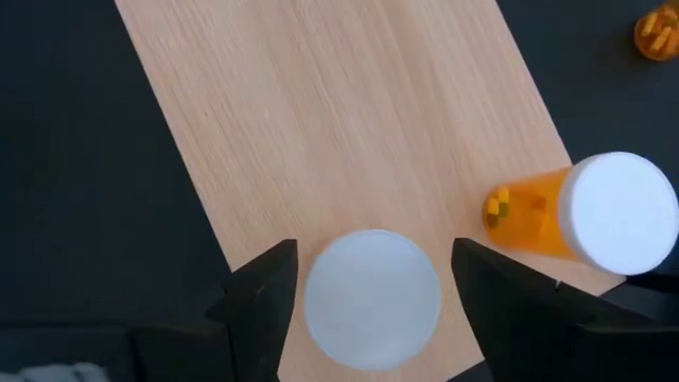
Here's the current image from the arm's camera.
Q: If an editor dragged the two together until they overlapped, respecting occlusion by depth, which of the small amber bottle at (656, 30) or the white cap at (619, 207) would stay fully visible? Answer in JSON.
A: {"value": "the white cap"}
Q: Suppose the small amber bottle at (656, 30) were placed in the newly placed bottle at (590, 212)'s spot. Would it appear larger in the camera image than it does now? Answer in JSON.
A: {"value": "yes"}
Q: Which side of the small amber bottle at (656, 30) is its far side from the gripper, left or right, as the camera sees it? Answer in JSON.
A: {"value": "right"}
